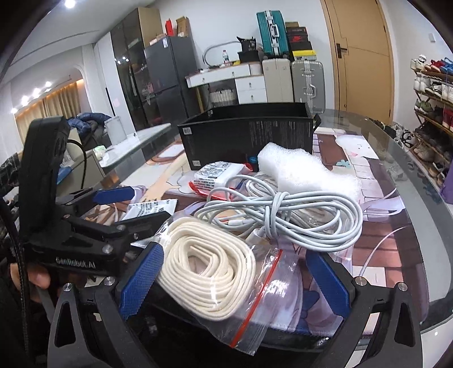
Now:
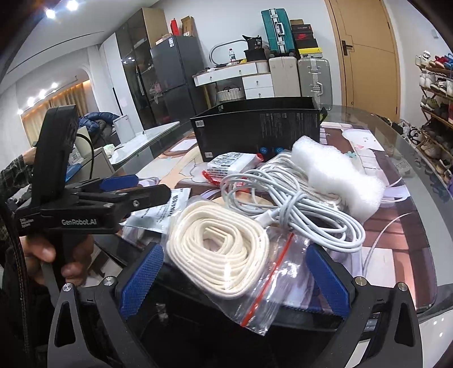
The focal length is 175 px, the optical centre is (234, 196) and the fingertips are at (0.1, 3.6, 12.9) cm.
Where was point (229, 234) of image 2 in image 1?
[214, 253]
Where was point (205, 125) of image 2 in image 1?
[193, 132]
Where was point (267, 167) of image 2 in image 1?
[255, 180]
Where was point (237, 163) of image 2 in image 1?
[225, 175]
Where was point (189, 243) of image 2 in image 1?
[174, 264]
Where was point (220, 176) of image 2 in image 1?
[207, 188]
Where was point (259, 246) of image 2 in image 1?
[245, 267]
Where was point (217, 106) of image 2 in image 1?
[207, 111]
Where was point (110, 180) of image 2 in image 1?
[103, 193]
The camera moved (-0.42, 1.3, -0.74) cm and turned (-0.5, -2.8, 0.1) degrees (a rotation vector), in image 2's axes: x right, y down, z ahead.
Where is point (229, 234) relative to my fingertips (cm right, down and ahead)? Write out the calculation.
Same point in image 1: (214, 253)
Lens distortion: too large to triangulate
Estimated depth: about 12.9 cm
Right of the camera = (x - centre x) * depth / focal length = (229 - 234) * 12.9 / 175 = -0.4 cm
Down from the camera = (y - centre y) * depth / focal length = (234 - 196) * 12.9 / 175 = 2.8 cm
From the fingertips = (right, down, depth) - fingertips = (-0.4, 2.8, 12.9) - (0.1, 3.6, 12.9) = (-0.5, -0.8, 0.0) cm
Between the fingers? yes
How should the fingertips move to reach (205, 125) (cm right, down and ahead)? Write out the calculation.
Same point in image 1: (193, 132)
Lens distortion: small
Corrected for the turn = (193, 132) rotated by (0.5, 2.8, -0.1) degrees = (202, 131)
Parallax in y = 131 - 125 = 6 px, too small to triangulate
Estimated depth: about 23.2 cm
Right of the camera: about -4.2 cm
Down from the camera: about -10.2 cm
From the fingertips = (right, down, depth) - fingertips = (-4.2, -10.2, 23.2) - (0.1, 3.6, 12.9) = (-4.3, -13.8, 10.3) cm
Between the fingers? no
